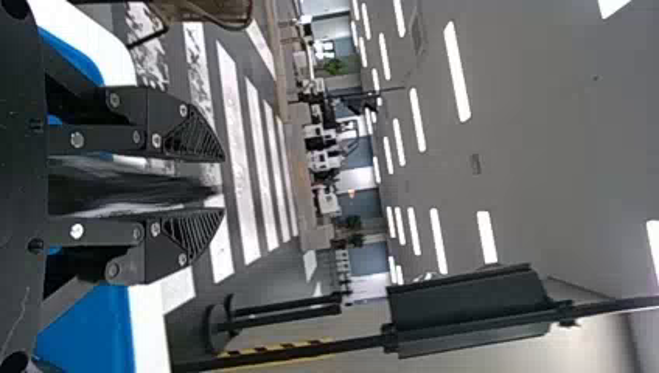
<question>Give the depth of pixel [509, 42] relative to the camera. (Unit: metres)</question>
<answer>roughly 3.03m</answer>
<question>Which one's nearer, pixel [532, 123] or pixel [513, 204]?</question>
<answer>pixel [532, 123]</answer>
<question>Find the depth of pixel [199, 342]. (Unit: metres)</question>
<answer>roughly 2.08m</answer>
<question>Pixel [282, 288] and pixel [296, 285]: which one is nearer to the camera?</question>
<answer>pixel [282, 288]</answer>
<question>What is the distance between the camera and pixel [188, 347]? (Unit: metres)</question>
<answer>roughly 1.95m</answer>
<question>Let me check the distance from pixel [509, 42] to pixel [199, 342]. (Unit: metres)</question>
<answer>roughly 3.47m</answer>
